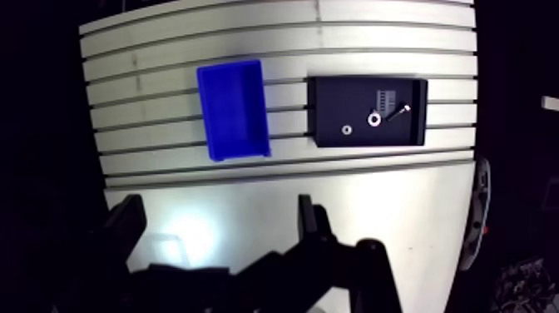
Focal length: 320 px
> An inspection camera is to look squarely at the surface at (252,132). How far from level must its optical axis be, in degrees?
Approximately 87 degrees.
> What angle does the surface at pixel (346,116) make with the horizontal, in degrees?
Approximately 2 degrees.
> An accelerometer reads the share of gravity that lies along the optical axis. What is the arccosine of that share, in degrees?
Approximately 15 degrees.
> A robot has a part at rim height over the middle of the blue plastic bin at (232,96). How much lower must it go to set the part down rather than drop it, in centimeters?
Approximately 7 cm.
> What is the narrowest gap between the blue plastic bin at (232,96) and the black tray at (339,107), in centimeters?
Approximately 7 cm.
